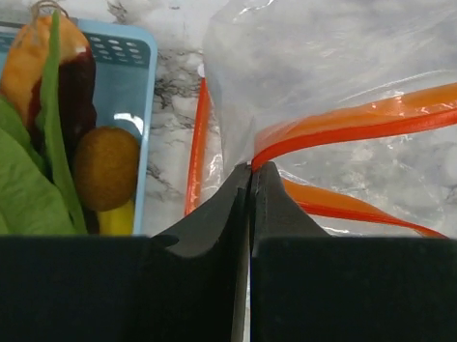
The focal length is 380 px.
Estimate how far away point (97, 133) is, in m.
0.292
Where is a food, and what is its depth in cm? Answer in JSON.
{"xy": [105, 168], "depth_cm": 28.4}
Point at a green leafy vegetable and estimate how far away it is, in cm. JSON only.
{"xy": [9, 197], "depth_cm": 22.9}
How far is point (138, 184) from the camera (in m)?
0.301
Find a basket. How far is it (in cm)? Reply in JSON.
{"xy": [125, 50], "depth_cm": 33.9}
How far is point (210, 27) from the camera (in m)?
0.411
